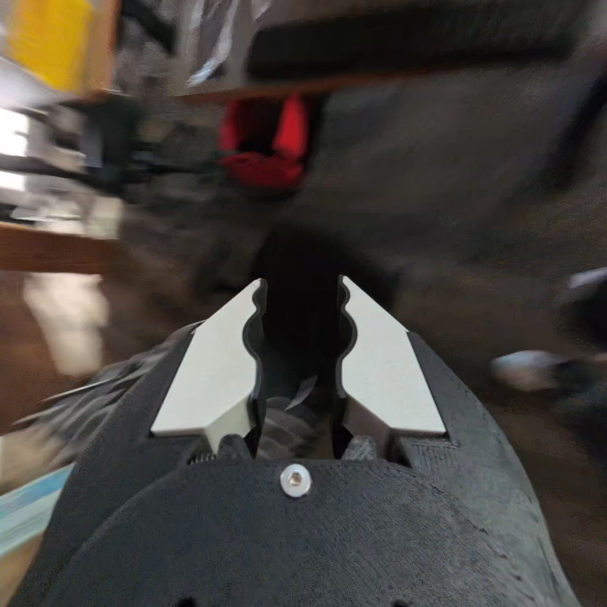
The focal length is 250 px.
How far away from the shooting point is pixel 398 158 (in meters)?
1.12

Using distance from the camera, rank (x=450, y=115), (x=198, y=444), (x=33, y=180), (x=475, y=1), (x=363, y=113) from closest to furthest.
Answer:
(x=198, y=444), (x=475, y=1), (x=450, y=115), (x=363, y=113), (x=33, y=180)

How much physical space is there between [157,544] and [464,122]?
4.575ft

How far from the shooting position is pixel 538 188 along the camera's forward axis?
0.92 m

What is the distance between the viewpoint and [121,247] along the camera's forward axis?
2.06m

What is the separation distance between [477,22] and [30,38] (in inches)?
53.35

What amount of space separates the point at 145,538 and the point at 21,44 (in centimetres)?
156.3

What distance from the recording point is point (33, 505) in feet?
1.26

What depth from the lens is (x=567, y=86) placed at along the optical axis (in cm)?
87.0

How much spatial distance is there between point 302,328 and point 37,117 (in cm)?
179.5

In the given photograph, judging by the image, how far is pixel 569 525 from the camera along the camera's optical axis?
91.2cm

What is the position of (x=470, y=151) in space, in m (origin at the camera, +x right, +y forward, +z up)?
(0.658, 1.002, 0.598)

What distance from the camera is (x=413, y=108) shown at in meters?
1.09

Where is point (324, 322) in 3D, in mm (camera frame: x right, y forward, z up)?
(68, 806, -61)

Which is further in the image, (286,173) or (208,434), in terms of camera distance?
(286,173)

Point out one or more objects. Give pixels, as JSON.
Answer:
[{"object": "red bag", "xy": [266, 148]}]

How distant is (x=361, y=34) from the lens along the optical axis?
1.546 ft

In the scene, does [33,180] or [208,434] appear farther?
[33,180]
